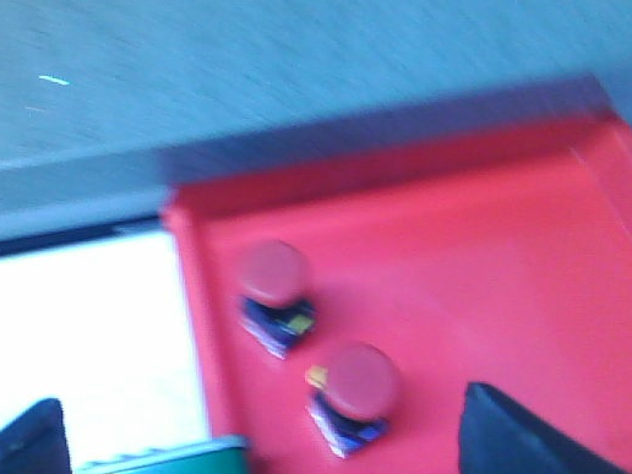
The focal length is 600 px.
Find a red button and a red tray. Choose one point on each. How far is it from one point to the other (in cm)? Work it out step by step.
Red button: at (274, 271), depth: about 32.7 cm
Red tray: at (489, 255), depth: about 41.7 cm
Gap across the image: about 15.0 cm
Depth gap = 41.7 - 32.7 = 9.0 cm
Distance = sqrt(gap across the image^2 + depth gap^2) = sqrt(15.0^2 + 9.0^2) = 17.5 cm
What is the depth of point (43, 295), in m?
0.410
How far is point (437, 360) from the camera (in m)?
0.380
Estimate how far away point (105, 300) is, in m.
0.407
